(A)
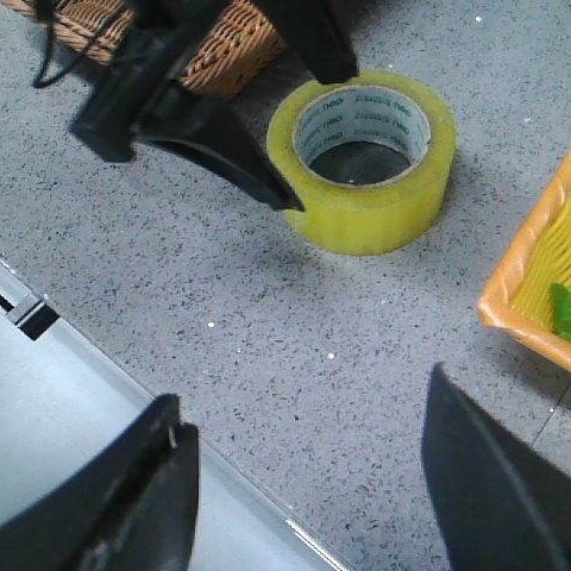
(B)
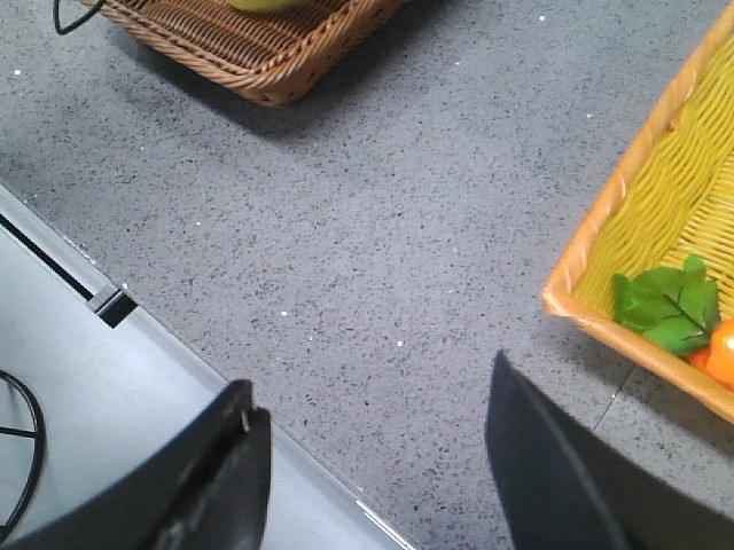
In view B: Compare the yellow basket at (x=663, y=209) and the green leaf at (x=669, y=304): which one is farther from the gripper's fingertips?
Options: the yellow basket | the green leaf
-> the yellow basket
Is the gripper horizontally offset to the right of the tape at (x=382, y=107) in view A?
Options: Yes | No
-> No
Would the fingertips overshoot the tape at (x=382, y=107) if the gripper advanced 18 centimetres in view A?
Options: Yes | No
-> No
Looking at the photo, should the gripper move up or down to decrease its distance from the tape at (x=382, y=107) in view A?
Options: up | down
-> up
